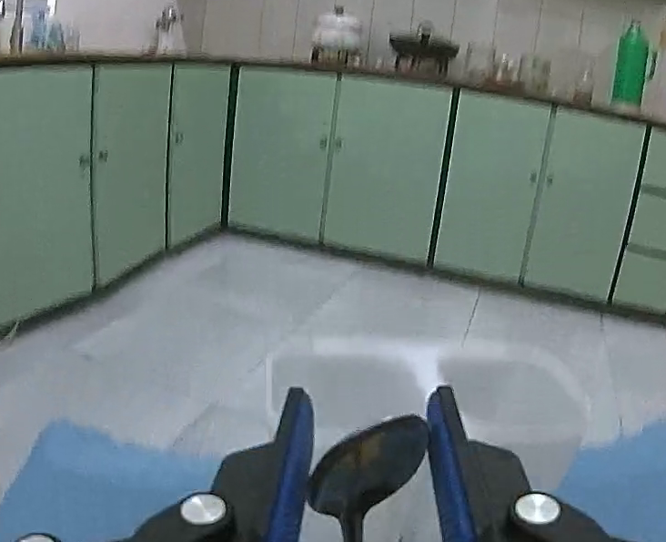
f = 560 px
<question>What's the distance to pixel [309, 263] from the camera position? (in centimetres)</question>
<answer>228.3 cm</answer>
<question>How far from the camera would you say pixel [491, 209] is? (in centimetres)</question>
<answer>207.8 cm</answer>
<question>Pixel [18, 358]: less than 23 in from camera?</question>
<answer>No</answer>
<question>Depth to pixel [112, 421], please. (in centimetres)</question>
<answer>117.5 cm</answer>
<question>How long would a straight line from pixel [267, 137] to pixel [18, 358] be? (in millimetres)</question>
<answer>1400 mm</answer>
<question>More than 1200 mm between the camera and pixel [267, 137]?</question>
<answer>Yes</answer>
